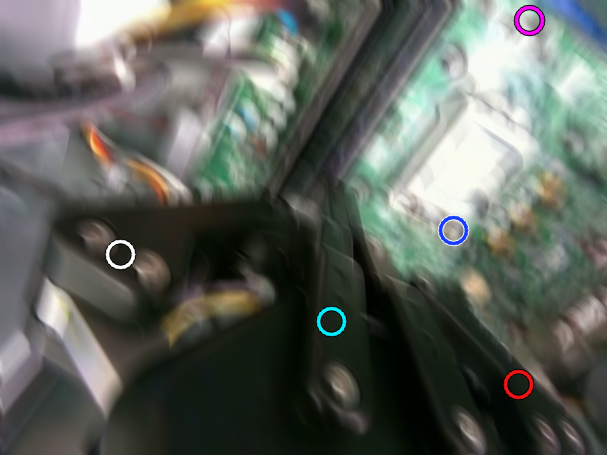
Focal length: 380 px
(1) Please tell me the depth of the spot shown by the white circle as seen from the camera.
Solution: 73 millimetres.
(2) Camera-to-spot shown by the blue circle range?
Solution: 208 millimetres.
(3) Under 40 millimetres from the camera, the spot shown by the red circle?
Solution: No.
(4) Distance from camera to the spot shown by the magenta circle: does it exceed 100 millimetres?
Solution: Yes.
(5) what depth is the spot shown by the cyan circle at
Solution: 77 millimetres.
